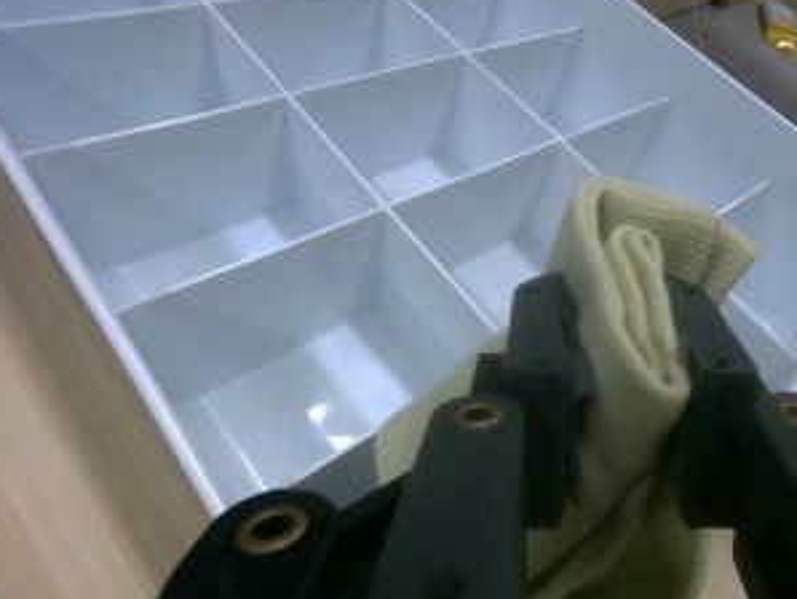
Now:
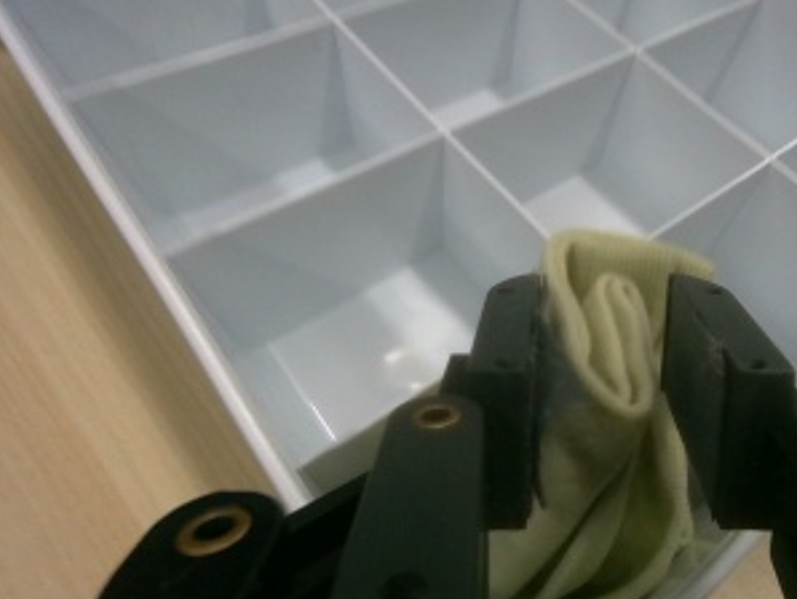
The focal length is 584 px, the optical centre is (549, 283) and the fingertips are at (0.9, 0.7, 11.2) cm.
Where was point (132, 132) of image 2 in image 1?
[82, 189]
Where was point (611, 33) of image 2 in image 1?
[540, 123]
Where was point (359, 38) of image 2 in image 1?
[310, 115]
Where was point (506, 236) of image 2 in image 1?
[437, 300]
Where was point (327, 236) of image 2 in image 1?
[271, 297]
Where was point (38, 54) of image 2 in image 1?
out of view
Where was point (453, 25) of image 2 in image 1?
[398, 104]
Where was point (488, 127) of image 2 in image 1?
[426, 202]
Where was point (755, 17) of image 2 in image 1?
[667, 115]
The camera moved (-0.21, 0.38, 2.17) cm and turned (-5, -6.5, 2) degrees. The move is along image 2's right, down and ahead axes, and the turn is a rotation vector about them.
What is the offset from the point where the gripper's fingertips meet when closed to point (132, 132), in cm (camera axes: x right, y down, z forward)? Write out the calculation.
Same point in image 1: (82, 189)
Lens distortion: small
Corrected for the turn = (82, 189) rotated by (5, 6.5, -2) degrees = (172, 160)
Parallax in x = 172 - 132 = 40 px
Pixels from centre = 172 - 549 = -377 px
Depth = (focal length × move right - pixels from centre × move ahead) / parallax = (584 × (-0.21) - (-377) × 2.17) / 40 = (-122.64 - (-818.09)) / 40 = 695.45 / 40 = 17.4 cm
Right of the camera ≈ -12.6 cm
Down from the camera ≈ -4.6 cm
From the fingertips = (right, down, depth) - fingertips = (-12.6, -4.6, 17.4) - (0.9, 0.7, 11.2) = (-13.5, -5.3, 6.2) cm
Between the fingers? no
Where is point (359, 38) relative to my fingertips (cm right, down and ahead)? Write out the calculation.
Same point in image 1: (310, 115)
Lens distortion: small
Corrected for the turn = (310, 115) rotated by (5, 6.5, -2) degrees = (372, 73)
Parallax in y = 73 - 38 = 35 px
Pixels from centre = 73 - 283 = -210 px
Depth = (focal length × move down - pixels from centre × move ahead) / parallax = (584 × 0.38 - (-210) × 2.17) / 35 = (221.92 - (-455.7)) / 35 = 677.62 / 35 = 19.4 cm
Right of the camera = (x - centre x) × depth / focal length = (359 - 549) × 19.4 / 584 = -6.3 cm
Down from the camera = (y - centre y) × depth / focal length = (38 - 283) × 19.4 / 584 = -8.1 cm
From the fingertips = (right, down, depth) - fingertips = (-6.3, -8.1, 19.4) - (0.9, 0.7, 11.2) = (-7.2, -8.8, 8.2) cm
Between the fingers? no
